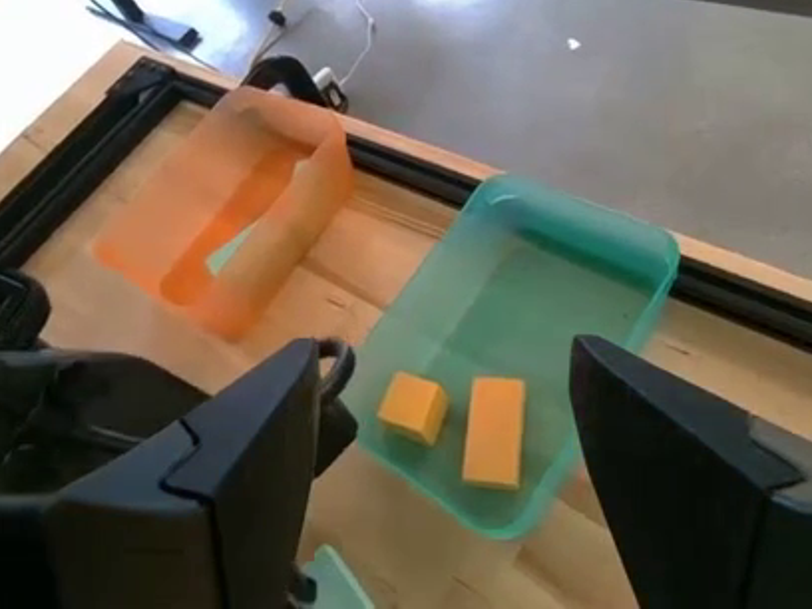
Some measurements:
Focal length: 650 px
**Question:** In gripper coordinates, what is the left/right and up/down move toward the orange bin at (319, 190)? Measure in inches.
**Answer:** Left: 2.6 in, down: 3.0 in

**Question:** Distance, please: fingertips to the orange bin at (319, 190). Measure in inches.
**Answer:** Roughly 15.8 in

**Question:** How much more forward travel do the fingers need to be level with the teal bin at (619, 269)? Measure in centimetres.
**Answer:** Roughly 28.0 cm

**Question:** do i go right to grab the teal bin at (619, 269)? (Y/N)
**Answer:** Y

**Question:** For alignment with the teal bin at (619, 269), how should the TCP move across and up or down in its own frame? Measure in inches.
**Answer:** Right: 5.2 in, down: 3.8 in

